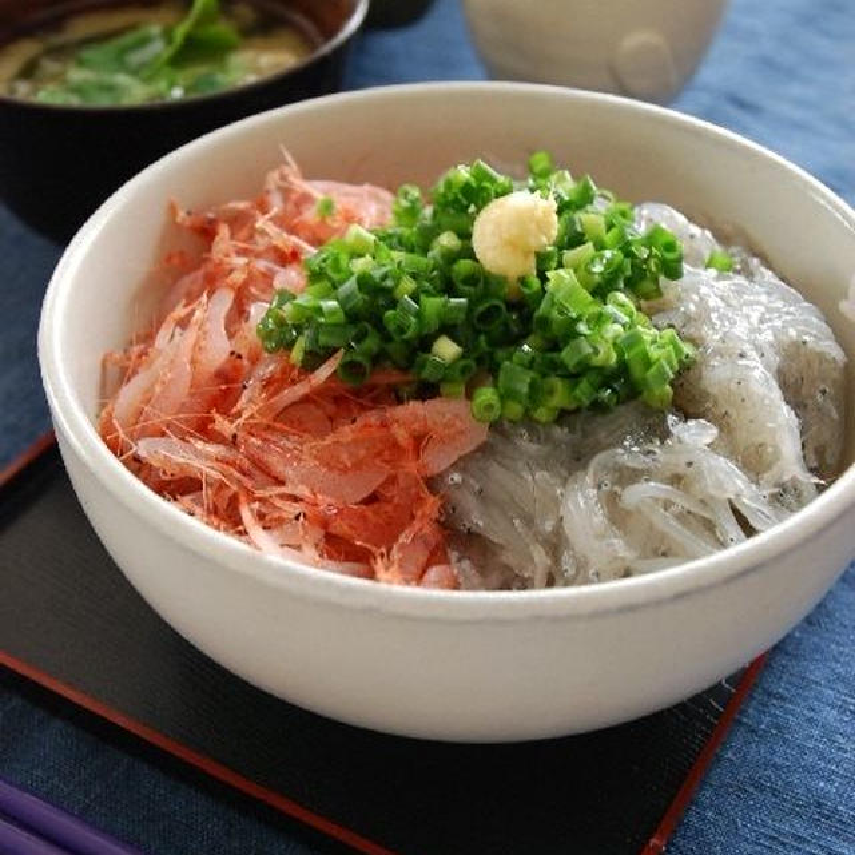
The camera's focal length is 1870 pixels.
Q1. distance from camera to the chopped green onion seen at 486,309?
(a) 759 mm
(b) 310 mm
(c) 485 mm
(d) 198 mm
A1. b

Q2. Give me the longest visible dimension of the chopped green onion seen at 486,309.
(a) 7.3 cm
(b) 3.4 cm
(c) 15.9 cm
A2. a

